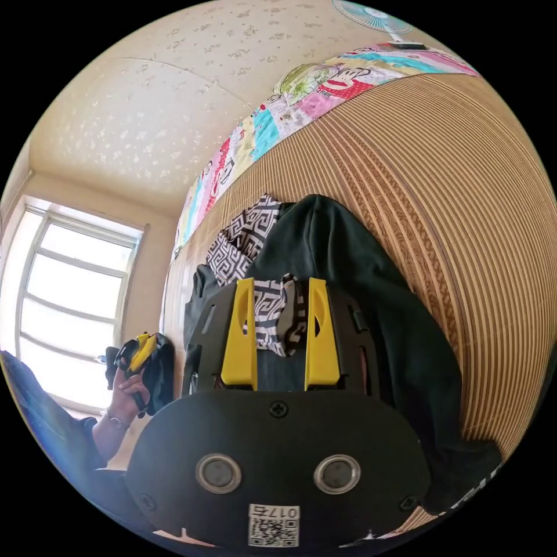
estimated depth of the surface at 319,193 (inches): 7.1
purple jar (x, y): no purple jar in view
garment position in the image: 348,278
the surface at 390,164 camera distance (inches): 4.6
